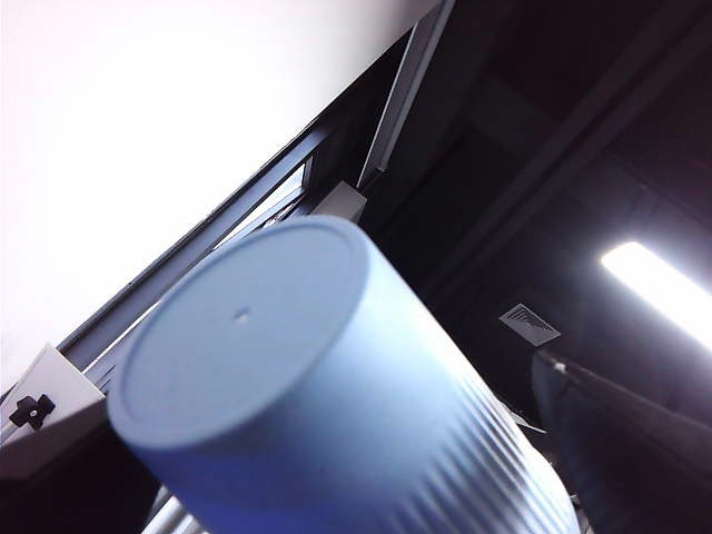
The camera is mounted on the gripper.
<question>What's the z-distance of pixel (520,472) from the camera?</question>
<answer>Close to 9.0cm.</answer>
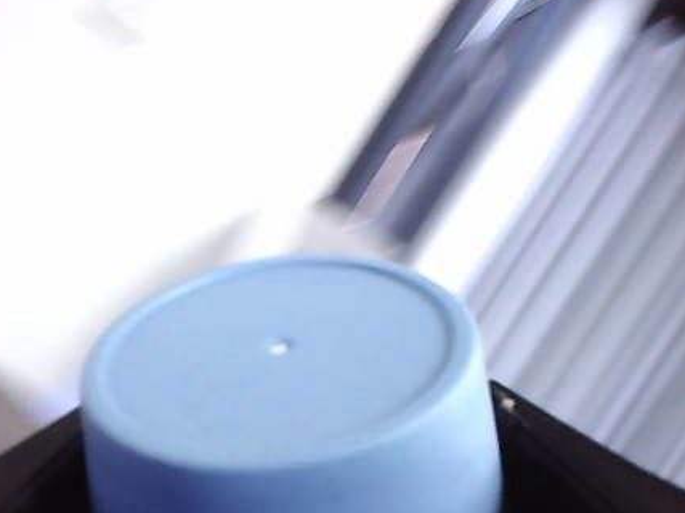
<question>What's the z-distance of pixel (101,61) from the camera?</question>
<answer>Close to 76.6cm.</answer>
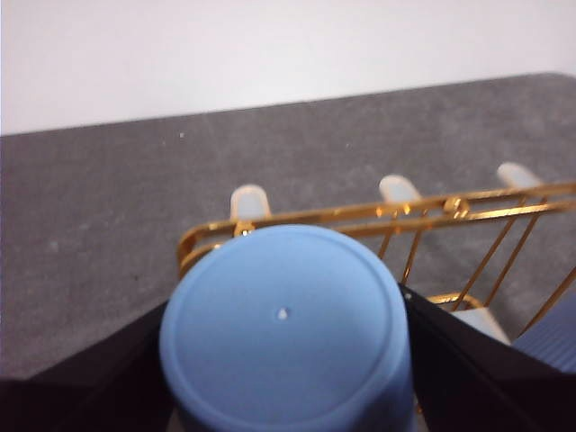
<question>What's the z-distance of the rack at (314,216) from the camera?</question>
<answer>Close to 18.4cm.</answer>
